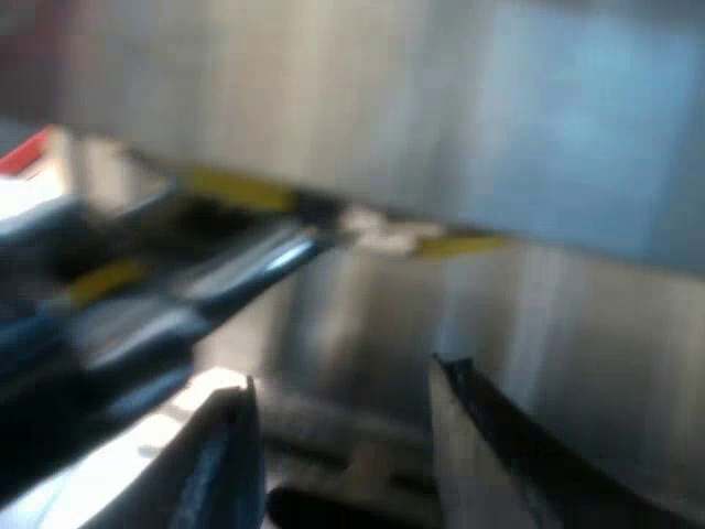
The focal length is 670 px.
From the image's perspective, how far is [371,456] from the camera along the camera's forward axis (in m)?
0.22

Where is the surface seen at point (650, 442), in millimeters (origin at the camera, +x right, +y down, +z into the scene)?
(88, 51, 208)

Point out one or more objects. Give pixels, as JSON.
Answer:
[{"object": "dark blurred bar", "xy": [166, 308]}]

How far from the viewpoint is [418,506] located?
8.14 inches

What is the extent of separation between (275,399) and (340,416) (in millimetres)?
23

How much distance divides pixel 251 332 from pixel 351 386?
0.127ft

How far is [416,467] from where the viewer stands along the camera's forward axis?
21.6 cm

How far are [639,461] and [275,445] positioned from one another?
0.375 feet

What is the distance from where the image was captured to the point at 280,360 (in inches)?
9.08

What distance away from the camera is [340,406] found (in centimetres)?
23.0

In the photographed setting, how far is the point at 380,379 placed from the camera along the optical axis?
22.4 centimetres

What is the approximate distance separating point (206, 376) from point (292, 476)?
4.9cm

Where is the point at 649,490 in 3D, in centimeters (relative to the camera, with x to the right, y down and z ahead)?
(8.9, 6.7, 21.2)

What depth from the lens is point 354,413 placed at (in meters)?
0.23

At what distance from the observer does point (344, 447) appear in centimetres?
22.0
